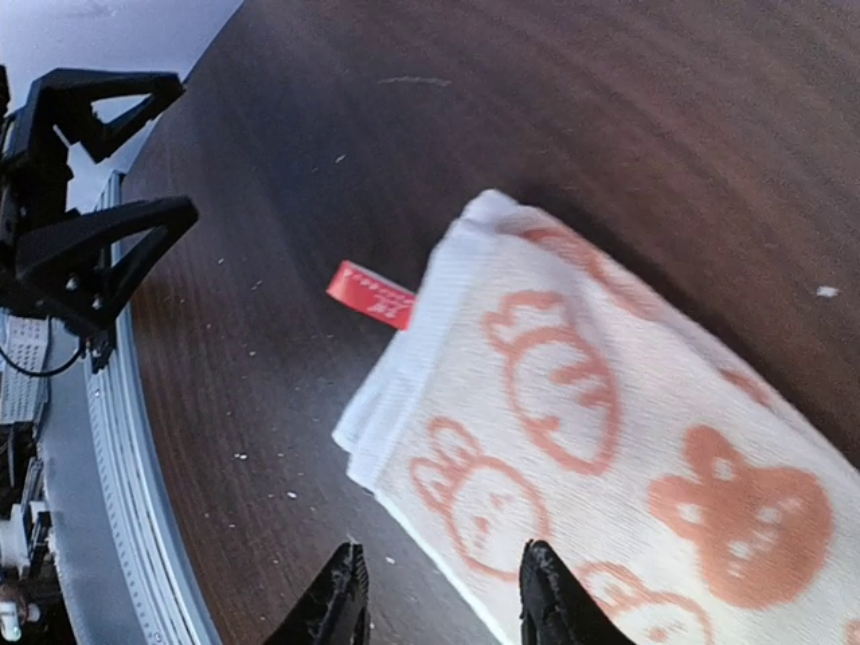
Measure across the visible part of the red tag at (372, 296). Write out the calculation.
Actual span ≈ 1.6 cm
Opposite edges: (364, 314), (382, 278)
Span in the image = sqrt((382 - 364)^2 + (314 - 278)^2) = 40 px
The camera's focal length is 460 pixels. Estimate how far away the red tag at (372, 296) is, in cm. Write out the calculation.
Depth = focal length * actual span / span in the image = 460 * 1.6 / 40 = 18.4 cm
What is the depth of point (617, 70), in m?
0.172
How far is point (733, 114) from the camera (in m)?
0.143
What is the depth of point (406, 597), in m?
0.185
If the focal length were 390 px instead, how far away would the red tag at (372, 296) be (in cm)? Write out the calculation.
Depth = focal length * actual span / span in the image = 390 * 1.6 / 40 = 15.6 cm
